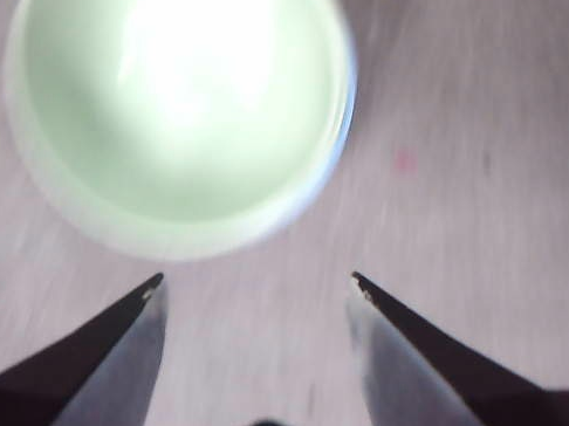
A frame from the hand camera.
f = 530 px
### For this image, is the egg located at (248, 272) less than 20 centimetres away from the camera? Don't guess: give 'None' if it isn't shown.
None

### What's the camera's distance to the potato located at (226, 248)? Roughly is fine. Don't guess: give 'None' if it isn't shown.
None

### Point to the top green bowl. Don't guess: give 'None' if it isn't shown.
(182, 76)

